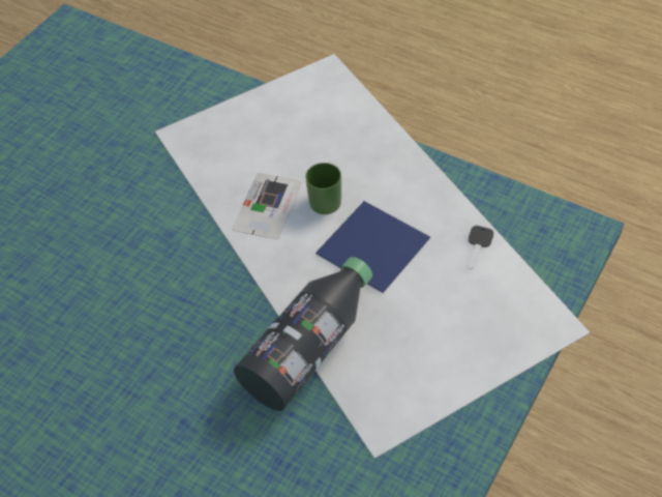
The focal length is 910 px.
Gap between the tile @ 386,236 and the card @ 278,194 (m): 0.045
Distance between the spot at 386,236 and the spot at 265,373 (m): 0.232
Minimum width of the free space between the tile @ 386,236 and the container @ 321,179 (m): 0.017
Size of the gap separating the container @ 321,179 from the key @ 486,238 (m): 0.143
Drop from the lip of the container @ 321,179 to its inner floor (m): 0.041
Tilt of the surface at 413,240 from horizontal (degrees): 0
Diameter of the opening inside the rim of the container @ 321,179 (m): 0.036
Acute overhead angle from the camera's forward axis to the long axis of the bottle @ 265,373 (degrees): 39
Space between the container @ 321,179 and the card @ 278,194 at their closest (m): 0.016
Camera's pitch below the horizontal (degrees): 53
